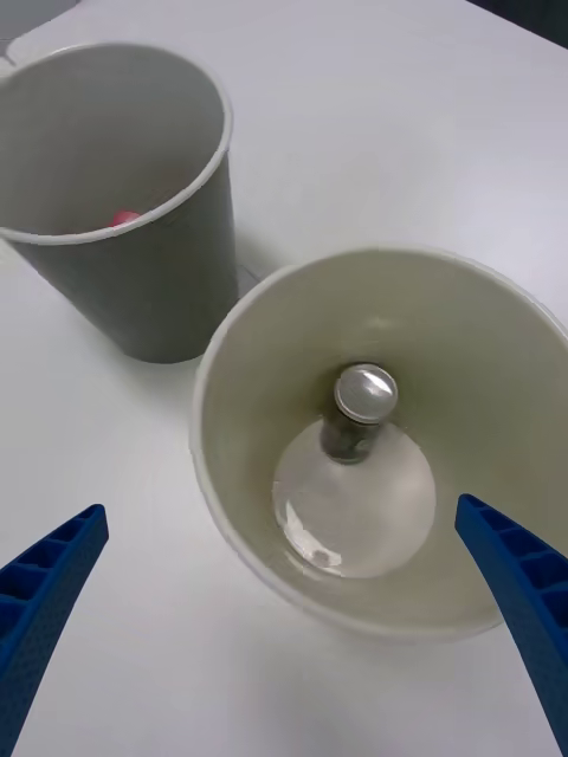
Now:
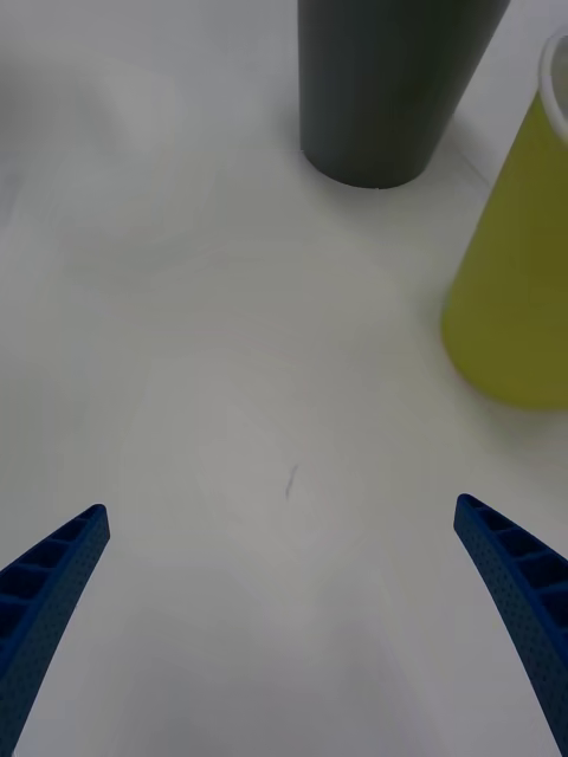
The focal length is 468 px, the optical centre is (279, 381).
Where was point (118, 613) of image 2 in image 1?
out of view
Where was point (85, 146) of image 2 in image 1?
out of view
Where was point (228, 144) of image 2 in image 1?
[33, 354]
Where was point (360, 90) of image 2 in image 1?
[113, 319]
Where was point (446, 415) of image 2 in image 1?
[291, 614]
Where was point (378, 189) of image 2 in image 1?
[189, 361]
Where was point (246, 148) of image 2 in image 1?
[51, 352]
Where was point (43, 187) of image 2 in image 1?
out of view
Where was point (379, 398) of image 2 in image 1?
[221, 615]
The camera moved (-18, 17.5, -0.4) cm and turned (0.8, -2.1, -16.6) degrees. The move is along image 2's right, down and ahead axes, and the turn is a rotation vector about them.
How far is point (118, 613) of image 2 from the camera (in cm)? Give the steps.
Match in image 1: out of view, so can't triangulate
Estimated depth ≈ 31.7 cm
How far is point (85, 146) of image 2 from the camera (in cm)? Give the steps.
Match in image 1: out of view, so can't triangulate
Estimated depth ≈ 51.2 cm
